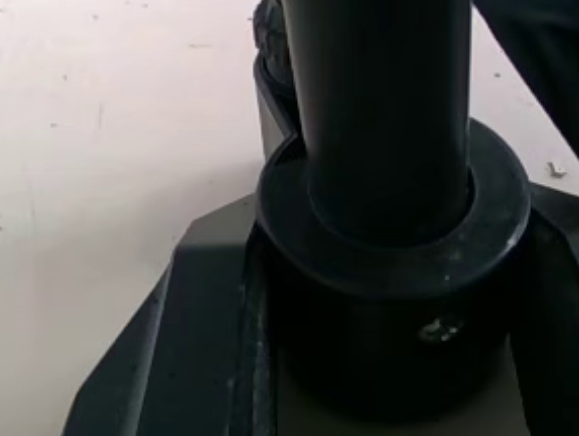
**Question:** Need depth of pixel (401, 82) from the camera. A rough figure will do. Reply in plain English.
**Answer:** Pixel (401, 82) appears at a camera distance of 65 millimeters.

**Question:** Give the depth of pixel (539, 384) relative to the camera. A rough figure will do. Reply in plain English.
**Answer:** In camera coordinates, pixel (539, 384) has a depth of 78 millimeters.

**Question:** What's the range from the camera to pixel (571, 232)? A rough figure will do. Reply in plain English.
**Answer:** Pixel (571, 232) is at a depth of 77 millimeters.

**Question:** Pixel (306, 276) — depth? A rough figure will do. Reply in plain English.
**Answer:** Relative to the camera, pixel (306, 276) sits at a depth of 76 millimeters.

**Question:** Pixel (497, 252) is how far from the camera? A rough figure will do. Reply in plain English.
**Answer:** Pixel (497, 252) sits 76 millimeters from the camera.

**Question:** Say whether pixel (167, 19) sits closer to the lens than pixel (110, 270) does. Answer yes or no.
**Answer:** no

